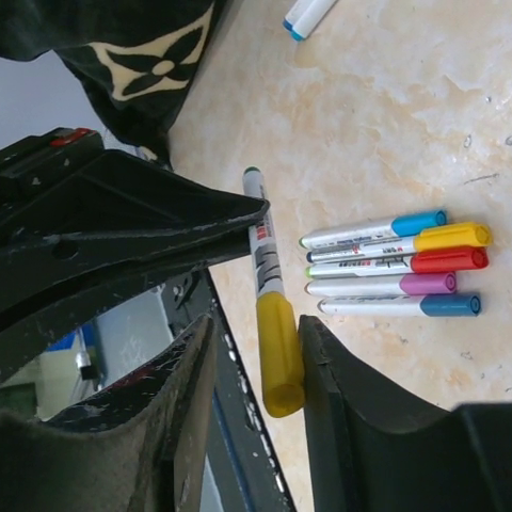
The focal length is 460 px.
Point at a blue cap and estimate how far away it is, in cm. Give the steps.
Pixel: (462, 304)
Edges: (419, 305), (480, 305)
Apparent span = 480 - 419 = 61 px
Actual span: about 3.2 cm
Depth = focal length * actual span / apparent span = 460 * 3.2 / 61 = 24.1 cm
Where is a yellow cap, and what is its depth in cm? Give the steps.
Pixel: (468, 234)
Edges: (414, 239), (490, 233)
Apparent span = sqrt((490 - 414)^2 + (239 - 233)^2) = 76 px
Actual span: about 4.0 cm
Depth = focal length * actual span / apparent span = 460 * 4.0 / 76 = 24.2 cm
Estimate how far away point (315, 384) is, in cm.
9.9
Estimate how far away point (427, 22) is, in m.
0.264
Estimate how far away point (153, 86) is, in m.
0.497
